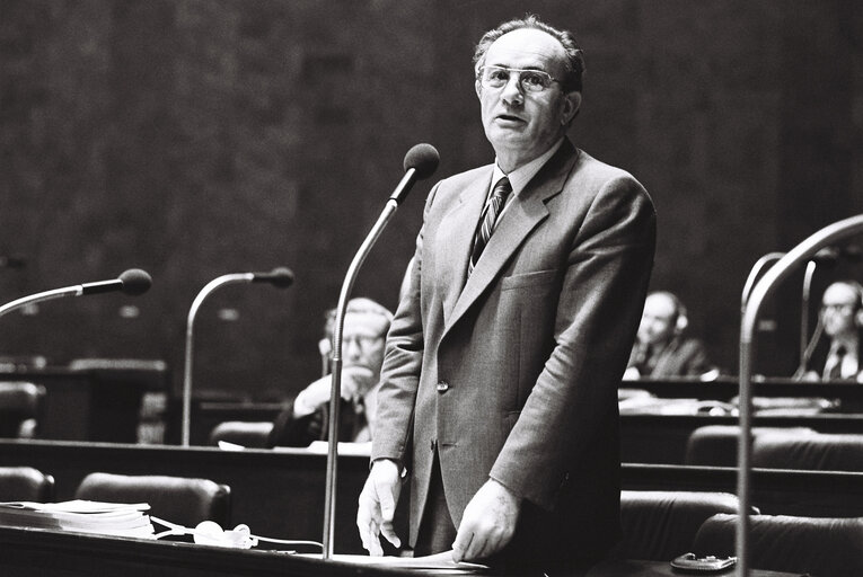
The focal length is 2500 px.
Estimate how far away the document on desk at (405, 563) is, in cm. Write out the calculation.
Opposite edges: (301, 555), (486, 569)
Real size across the line of sight: about 30.6 cm
Apparent size = sqrt((486 - 301)^2 + (569 - 555)^2) = 186 px
Depth = focal length * real size / apparent size = 2500 * 30.6 / 186 = 411.3 cm
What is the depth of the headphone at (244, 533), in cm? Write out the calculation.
Opposite edges: (156, 526), (319, 542)
Real size across the line of sight: about 32.7 cm
Apparent size = sqrt((319 - 156)^2 + (542 - 526)^2) = 164 px
Depth = focal length * real size / apparent size = 2500 * 32.7 / 164 = 498.5 cm
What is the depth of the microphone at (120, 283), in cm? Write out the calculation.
Opposite edges: (80, 285), (152, 285)
Real size across the line of sight: about 19.5 cm
Apparent size = 152 - 80 = 72 px
Depth = focal length * real size / apparent size = 2500 * 19.5 / 72 = 677.1 cm
